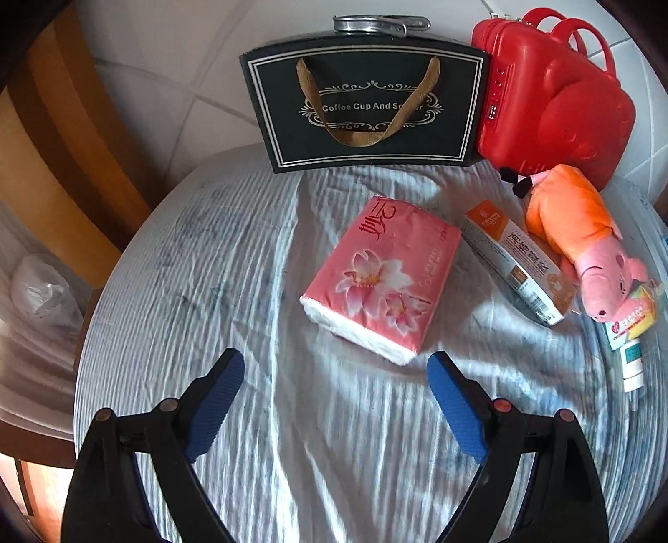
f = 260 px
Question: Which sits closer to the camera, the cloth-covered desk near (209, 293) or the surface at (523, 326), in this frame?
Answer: The surface at (523, 326)

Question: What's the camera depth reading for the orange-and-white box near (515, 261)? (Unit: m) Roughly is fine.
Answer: Roughly 0.19 metres

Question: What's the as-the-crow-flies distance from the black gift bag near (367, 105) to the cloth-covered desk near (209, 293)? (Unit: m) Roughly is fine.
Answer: Roughly 0.27 metres

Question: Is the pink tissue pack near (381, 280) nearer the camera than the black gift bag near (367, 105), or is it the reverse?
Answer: The pink tissue pack

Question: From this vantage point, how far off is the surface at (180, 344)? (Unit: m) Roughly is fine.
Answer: Roughly 0.21 metres

